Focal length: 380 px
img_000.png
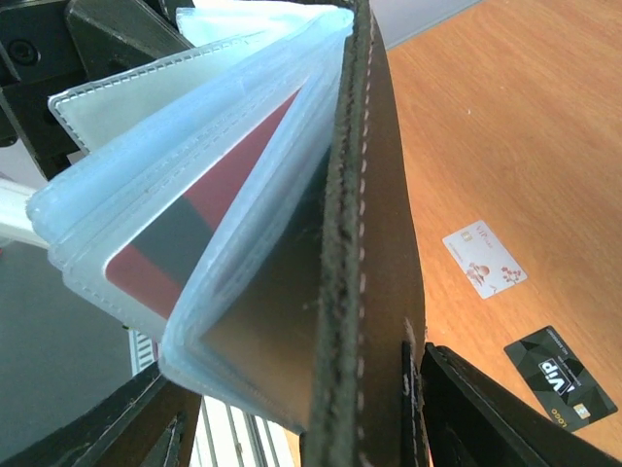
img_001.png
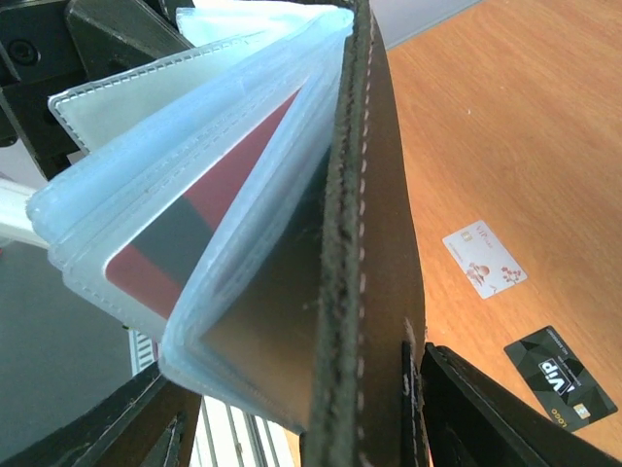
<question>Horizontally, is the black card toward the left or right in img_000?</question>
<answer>Right.</answer>
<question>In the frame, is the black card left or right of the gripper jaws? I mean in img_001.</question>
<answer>Right.</answer>
